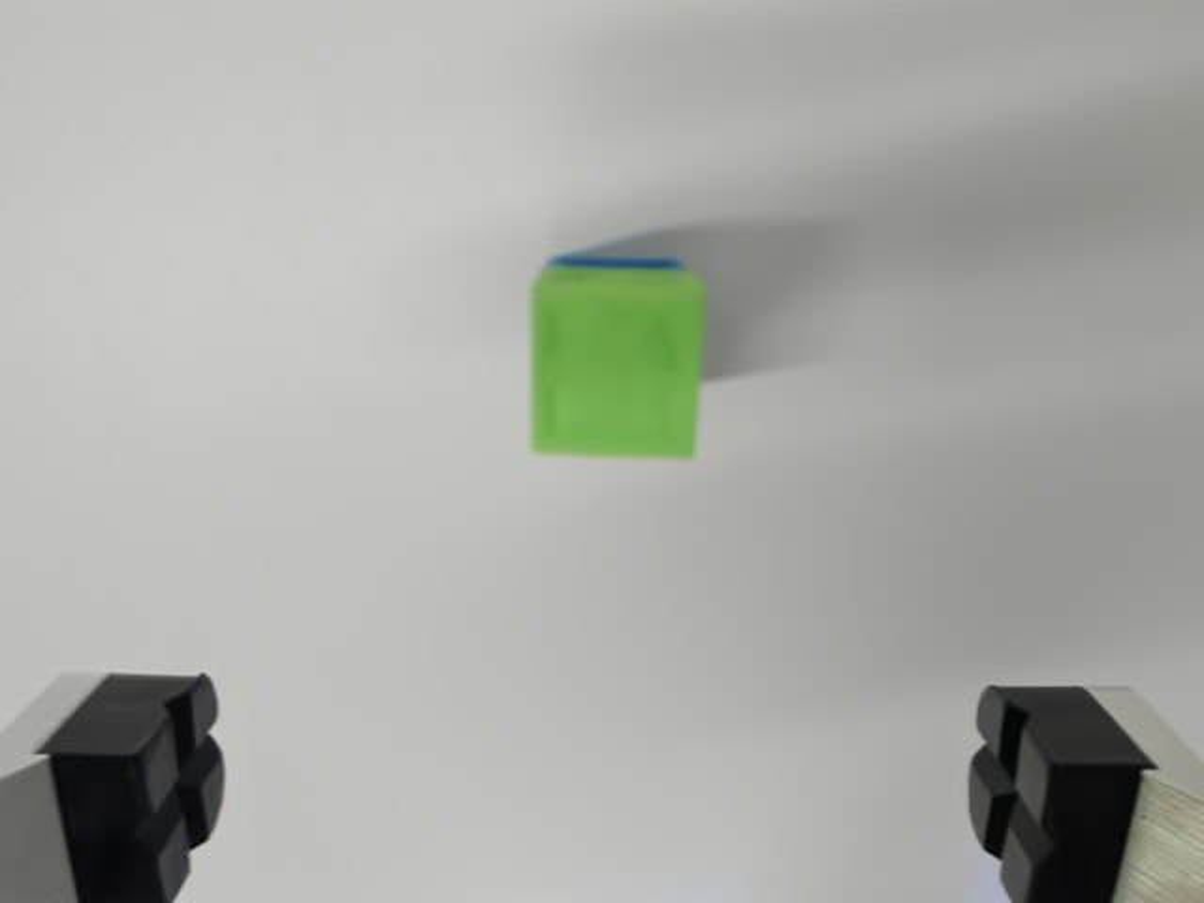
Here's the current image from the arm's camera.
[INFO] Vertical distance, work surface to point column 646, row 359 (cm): 10.2
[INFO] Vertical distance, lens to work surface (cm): 39.7
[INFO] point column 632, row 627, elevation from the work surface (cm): 0.0
